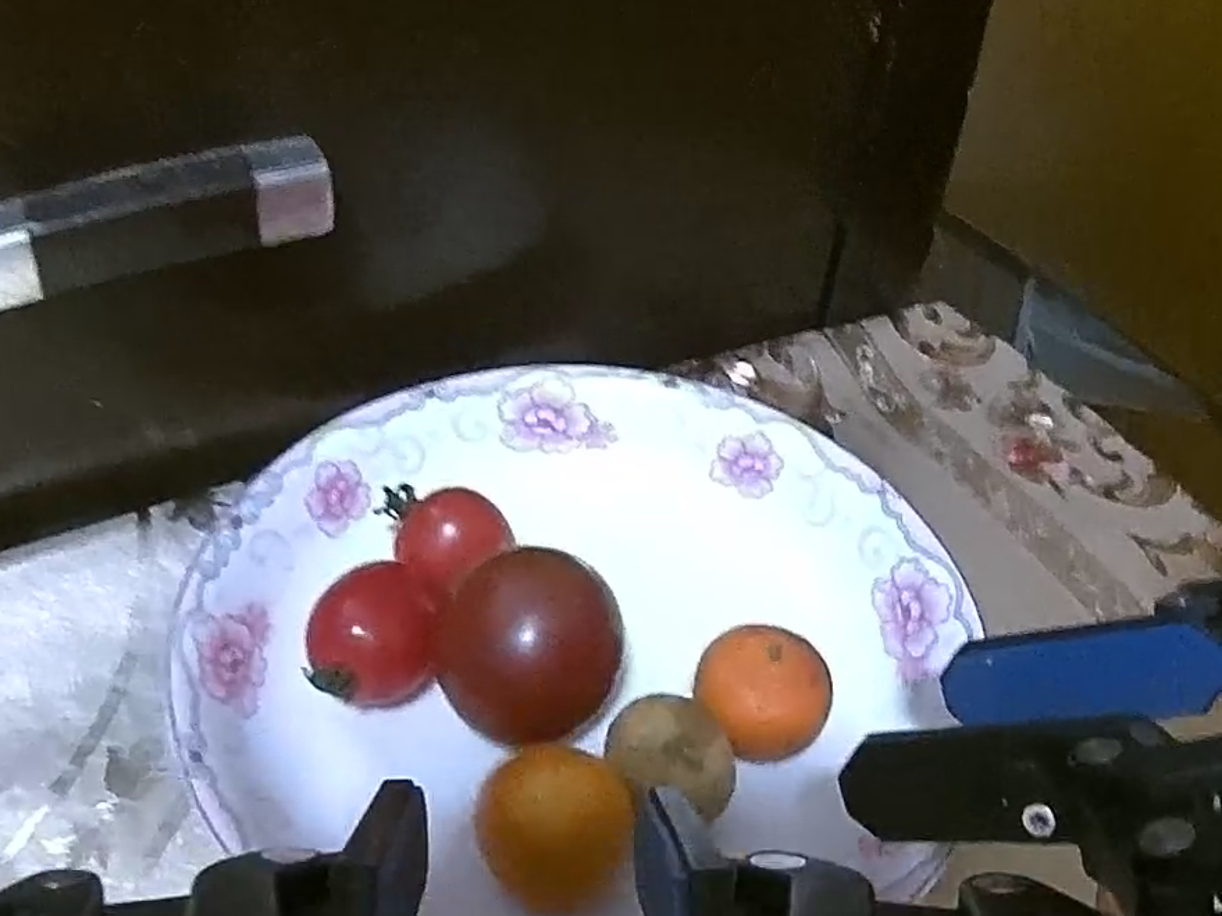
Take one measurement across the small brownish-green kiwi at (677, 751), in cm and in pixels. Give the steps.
Physical size ≈ 2.8 cm
Opposite edges: (608, 730), (736, 770)
Size in the image = √((736 - 608)² + (770 - 730)²) = 134 px
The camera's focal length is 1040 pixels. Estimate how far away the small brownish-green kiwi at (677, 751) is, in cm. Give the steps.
Distance = focal length · physical size / size in the image = 1040 · 2.8 / 134 = 21.7 cm
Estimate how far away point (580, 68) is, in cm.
25.4
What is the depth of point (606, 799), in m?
0.19
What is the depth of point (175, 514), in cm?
27.4
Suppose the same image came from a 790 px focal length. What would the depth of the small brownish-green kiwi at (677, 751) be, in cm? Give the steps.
Distance = focal length · physical size / size in the image = 790 · 2.8 / 134 = 16.5 cm
